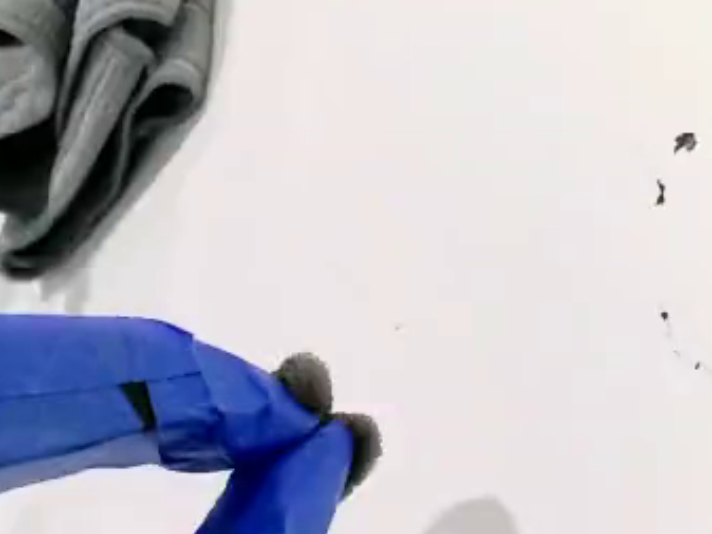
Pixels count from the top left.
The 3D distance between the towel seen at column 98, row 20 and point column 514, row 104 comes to 17.1 cm.
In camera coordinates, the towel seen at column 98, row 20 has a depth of 30.8 cm.
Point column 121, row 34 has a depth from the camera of 31.0 cm.
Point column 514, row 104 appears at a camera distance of 18.4 cm.
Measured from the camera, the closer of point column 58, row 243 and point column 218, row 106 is point column 218, row 106.
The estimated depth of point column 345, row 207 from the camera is 21.9 cm.
